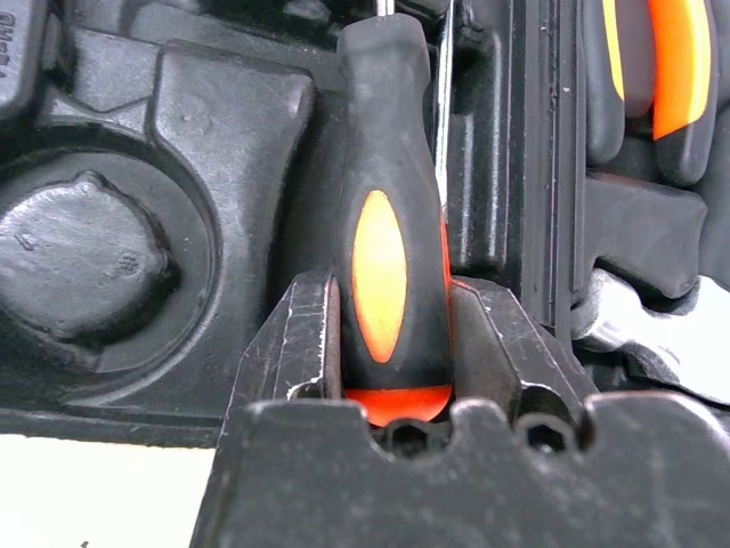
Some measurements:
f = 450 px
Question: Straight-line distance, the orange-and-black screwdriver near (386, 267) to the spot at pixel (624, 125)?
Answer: about 0.110m

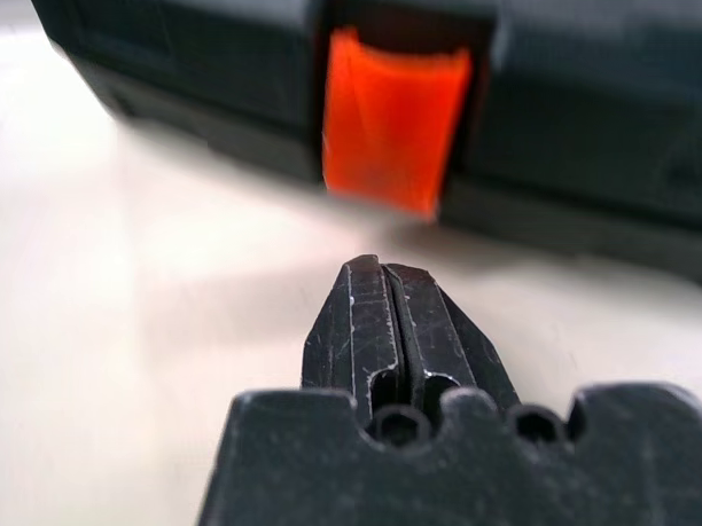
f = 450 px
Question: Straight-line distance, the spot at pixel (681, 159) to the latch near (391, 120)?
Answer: about 0.056m

